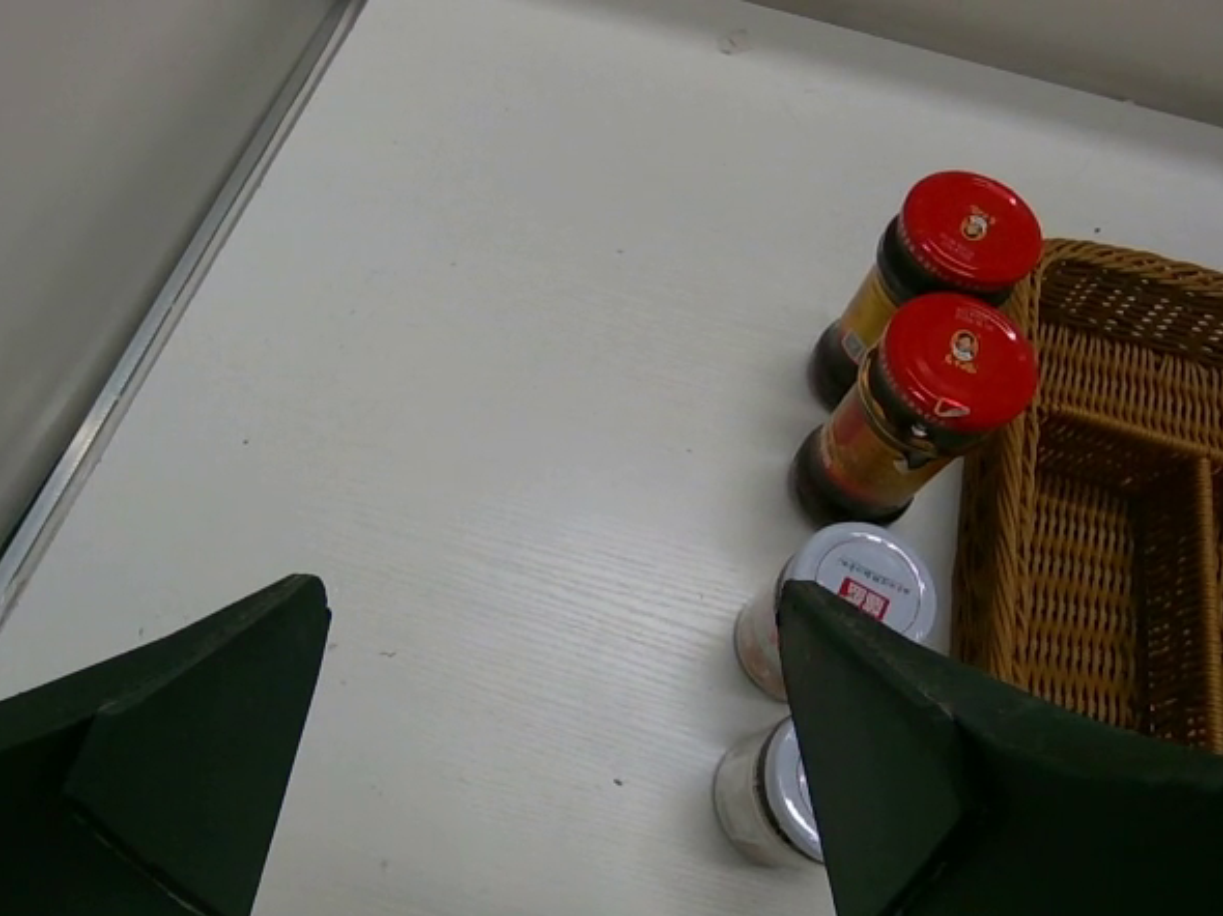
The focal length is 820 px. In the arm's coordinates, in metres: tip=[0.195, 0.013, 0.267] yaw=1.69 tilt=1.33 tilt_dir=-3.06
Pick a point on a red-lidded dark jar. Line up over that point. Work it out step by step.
Red-lidded dark jar: pixel (962, 237)
Spot straight below the gripper: (500, 774)
Offset right in the picture ≈ 0.192 m
Offset up in the picture ≈ 0.217 m
Picture right, in the arm's axes = (cos(yaw), sin(yaw)) = (cos(1.69), sin(1.69)) = (-0.119, 0.993)
Picture up, in the arm's axes = (-sin(yaw), cos(yaw)) = (-0.993, -0.119)
Move = offset right * picture right + offset up * picture up = 0.192 * (-0.119, 0.993) + 0.217 * (-0.993, -0.119) = (-0.238, 0.165) m
New position = tip + move = (0.195, 0.013) + (-0.238, 0.165) = (-0.043, 0.178) m
Length of the move = sqrt((-0.238)^2 + 0.165^2) = 0.290 m
Lined up before the move (within 0.02 m)? 0.290 >= 0.02, so no
